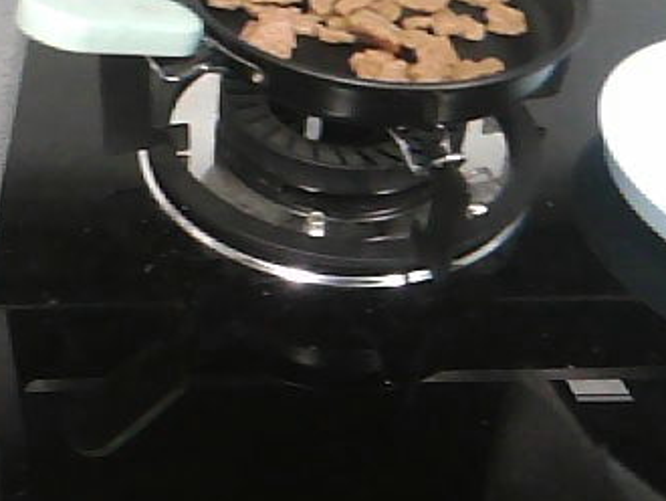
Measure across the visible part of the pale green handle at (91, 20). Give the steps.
True span ≈ 6.3 cm
Edges: (16, 13), (203, 31)
Apparent span = sqrt((203 - 16)^2 + (31 - 13)^2) = 188 px
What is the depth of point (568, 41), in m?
0.37
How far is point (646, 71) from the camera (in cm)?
48.1
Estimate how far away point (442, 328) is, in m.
0.38
